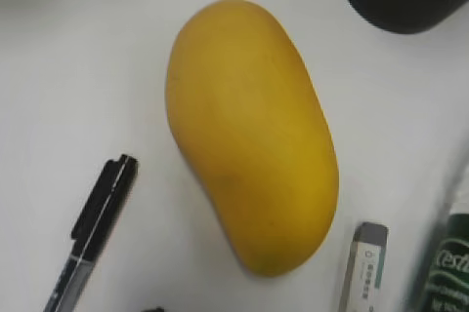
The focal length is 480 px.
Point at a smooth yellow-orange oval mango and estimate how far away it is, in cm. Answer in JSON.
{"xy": [246, 119], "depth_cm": 18.7}
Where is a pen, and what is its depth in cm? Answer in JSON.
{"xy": [107, 197], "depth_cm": 21.2}
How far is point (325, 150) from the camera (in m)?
0.202
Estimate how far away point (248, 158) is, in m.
0.188
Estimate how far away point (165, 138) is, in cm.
22.9
